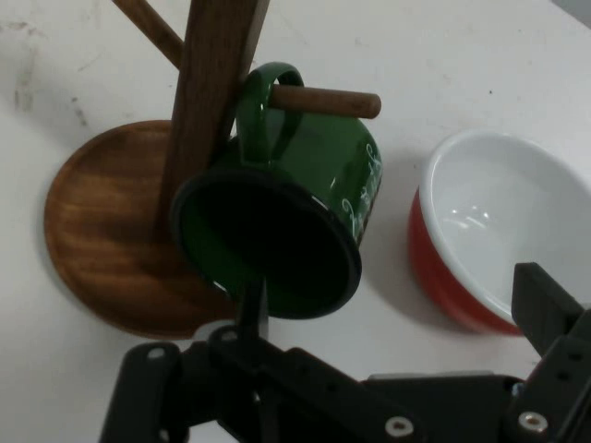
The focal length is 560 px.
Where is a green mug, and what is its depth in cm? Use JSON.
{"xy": [278, 211], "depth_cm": 31.0}
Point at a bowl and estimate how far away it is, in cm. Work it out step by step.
Position in the image: (497, 205)
Edge pixels: (499, 133), (499, 331)
Size in pixels = 331 - 133 = 198 px
True size: about 13.6 cm
Distance from the camera = focal length * true size / size in pixels = 560 * 13.6 / 198 = 38.5 cm
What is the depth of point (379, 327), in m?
0.36
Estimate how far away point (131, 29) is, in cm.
41.6
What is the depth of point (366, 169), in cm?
26.4
